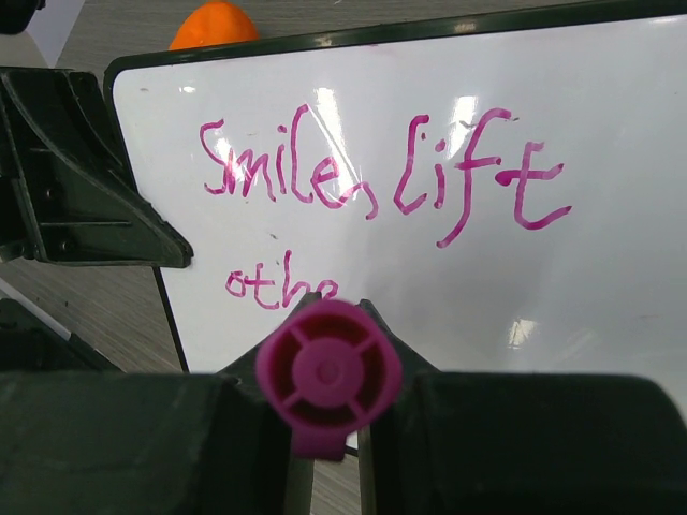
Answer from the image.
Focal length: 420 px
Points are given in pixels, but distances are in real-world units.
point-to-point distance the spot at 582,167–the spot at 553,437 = 121 mm
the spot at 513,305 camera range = 156 mm
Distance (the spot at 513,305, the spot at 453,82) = 82 mm
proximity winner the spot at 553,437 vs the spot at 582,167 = the spot at 553,437
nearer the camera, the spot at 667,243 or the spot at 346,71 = the spot at 667,243
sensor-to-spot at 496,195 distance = 144 mm
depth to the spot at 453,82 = 136 mm
